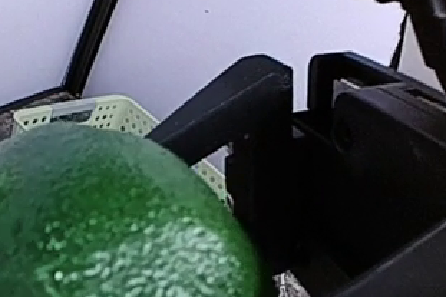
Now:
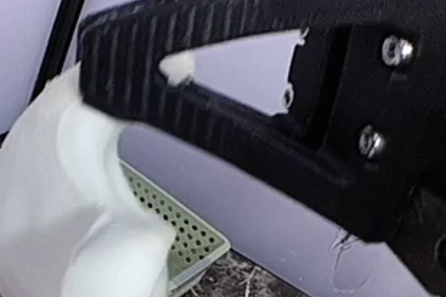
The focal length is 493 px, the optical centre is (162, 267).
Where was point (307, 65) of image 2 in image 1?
moved
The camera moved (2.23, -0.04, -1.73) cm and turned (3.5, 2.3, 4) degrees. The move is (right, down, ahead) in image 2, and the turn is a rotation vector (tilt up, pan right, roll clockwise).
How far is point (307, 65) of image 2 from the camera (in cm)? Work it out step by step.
Same point in image 1: it moved, so can't triangulate
Depth by eye ≈ 11.8 cm
